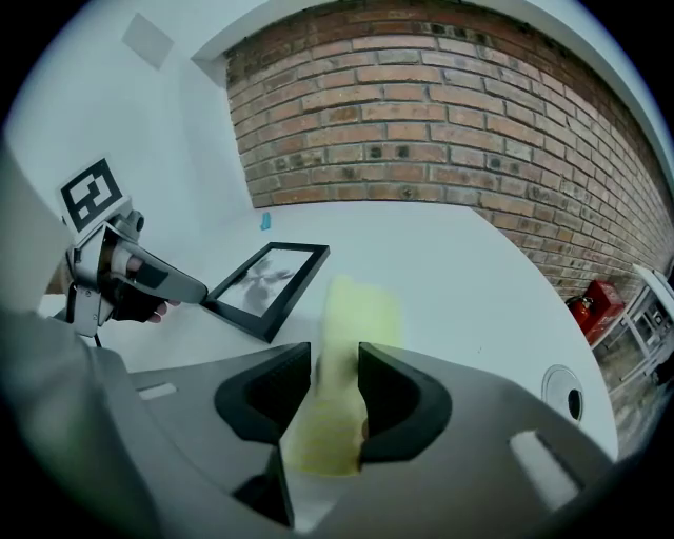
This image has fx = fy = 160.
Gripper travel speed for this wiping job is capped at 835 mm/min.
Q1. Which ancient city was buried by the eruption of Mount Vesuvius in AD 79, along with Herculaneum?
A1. Pompeii.

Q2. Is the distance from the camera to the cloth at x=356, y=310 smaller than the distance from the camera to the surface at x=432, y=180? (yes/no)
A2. yes

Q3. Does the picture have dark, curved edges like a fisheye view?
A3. Yes, the corners are dark and rounded.

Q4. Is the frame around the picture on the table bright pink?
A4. No, the frame is black.

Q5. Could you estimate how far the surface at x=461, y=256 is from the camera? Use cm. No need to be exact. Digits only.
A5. 19

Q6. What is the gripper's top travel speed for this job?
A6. The gripper's top travel speed is 835 mm/min.

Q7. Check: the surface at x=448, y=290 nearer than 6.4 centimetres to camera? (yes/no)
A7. no

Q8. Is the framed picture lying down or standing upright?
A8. Lying down on the table.

